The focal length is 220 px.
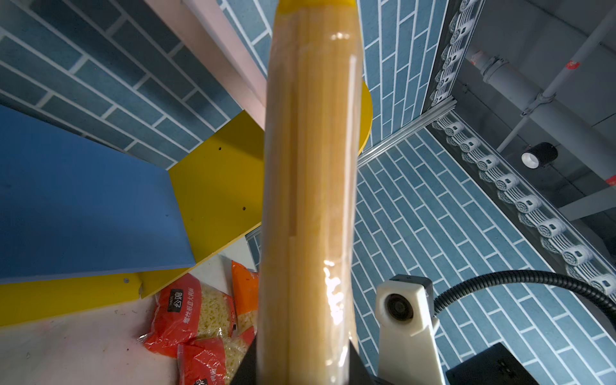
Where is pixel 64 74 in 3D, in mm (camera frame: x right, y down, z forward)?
(-344, -188, 316)

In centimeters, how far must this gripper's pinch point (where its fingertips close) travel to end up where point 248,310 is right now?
58.7

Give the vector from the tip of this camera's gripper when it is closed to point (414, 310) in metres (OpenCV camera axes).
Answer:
(0.078, 0.012, 0.050)

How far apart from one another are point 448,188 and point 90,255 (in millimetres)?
902

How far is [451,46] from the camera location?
1.911ft

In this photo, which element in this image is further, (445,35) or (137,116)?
(445,35)

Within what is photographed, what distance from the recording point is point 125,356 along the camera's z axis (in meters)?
0.357

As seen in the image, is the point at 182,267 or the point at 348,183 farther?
the point at 182,267

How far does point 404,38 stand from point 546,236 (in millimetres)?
641

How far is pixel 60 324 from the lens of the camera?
1.012 feet

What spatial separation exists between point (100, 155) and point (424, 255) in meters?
0.842

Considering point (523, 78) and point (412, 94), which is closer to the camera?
point (412, 94)

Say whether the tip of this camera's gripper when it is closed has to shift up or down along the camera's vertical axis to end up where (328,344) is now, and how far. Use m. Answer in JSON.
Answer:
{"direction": "up", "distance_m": 0.017}

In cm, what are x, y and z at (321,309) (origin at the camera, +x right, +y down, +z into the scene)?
(0.6, 2.5, 5.9)

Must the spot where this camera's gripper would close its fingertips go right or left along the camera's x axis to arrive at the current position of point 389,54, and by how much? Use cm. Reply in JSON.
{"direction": "right", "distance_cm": 21.6}

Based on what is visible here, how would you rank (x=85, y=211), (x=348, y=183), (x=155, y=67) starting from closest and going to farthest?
(x=348, y=183)
(x=85, y=211)
(x=155, y=67)

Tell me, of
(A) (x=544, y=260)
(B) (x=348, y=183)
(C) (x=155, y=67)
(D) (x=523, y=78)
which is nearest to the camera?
(B) (x=348, y=183)

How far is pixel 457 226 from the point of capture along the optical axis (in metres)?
0.696

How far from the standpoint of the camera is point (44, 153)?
265 mm

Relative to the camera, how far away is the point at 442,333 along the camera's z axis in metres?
0.647

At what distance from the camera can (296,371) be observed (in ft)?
0.192

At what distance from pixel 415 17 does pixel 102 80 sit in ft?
2.008

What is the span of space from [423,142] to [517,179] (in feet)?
0.963

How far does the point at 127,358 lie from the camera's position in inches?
14.09

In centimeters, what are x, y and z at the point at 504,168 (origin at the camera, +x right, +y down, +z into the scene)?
(65.2, -12.4, 68.5)

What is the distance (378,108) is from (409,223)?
0.378 m

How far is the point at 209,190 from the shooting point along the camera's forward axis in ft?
1.349
